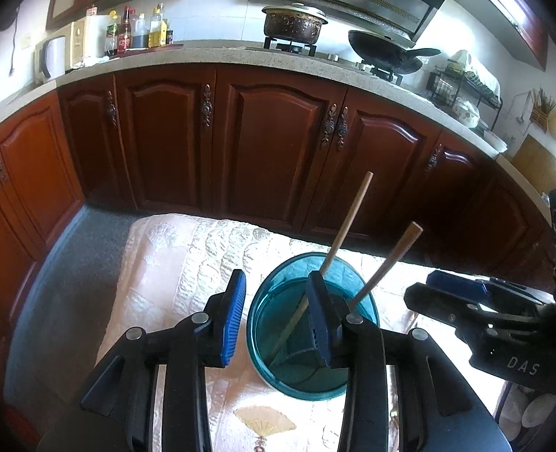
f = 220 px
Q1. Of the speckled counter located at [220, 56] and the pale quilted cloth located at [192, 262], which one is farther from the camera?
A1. The more distant is the speckled counter.

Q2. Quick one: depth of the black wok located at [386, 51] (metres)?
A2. I'd say 0.558m.

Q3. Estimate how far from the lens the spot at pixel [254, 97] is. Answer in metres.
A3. Somewhere near 0.604m.

